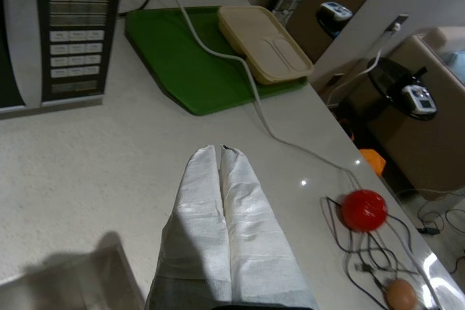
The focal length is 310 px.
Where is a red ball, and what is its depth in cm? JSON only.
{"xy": [364, 209], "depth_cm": 54.3}
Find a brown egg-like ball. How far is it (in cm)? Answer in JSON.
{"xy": [401, 295], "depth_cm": 51.4}
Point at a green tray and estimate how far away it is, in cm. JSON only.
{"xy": [191, 62], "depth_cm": 65.4}
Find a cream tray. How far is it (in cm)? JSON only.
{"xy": [263, 43], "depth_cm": 71.2}
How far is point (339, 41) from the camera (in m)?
1.389
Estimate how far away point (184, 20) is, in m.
0.714
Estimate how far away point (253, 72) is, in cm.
68.5
